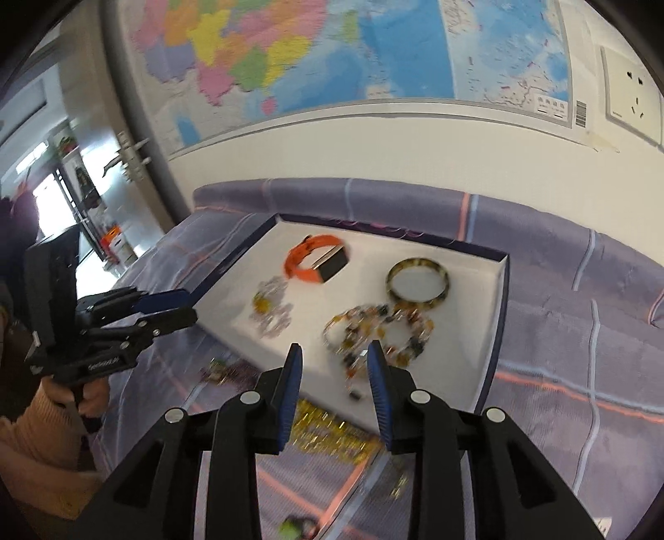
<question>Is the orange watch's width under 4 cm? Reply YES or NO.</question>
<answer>NO</answer>
